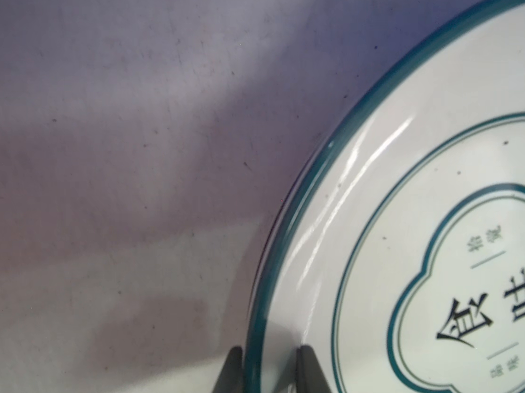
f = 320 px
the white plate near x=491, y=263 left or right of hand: Right
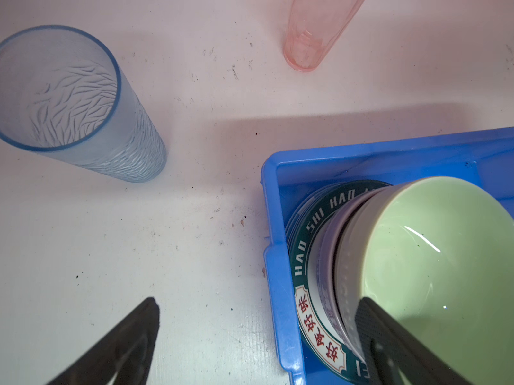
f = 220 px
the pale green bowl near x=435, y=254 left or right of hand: Right
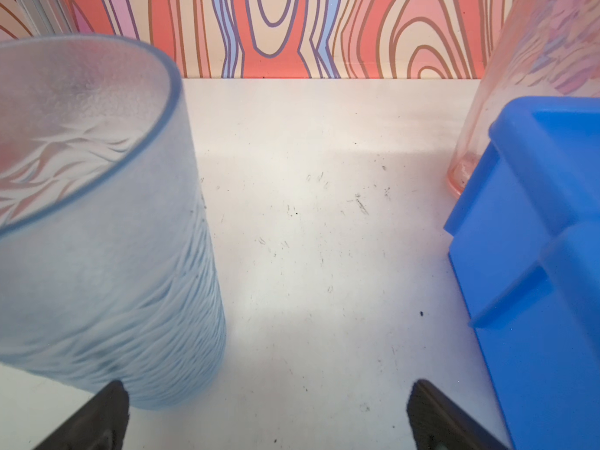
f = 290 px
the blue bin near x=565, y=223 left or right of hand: Right
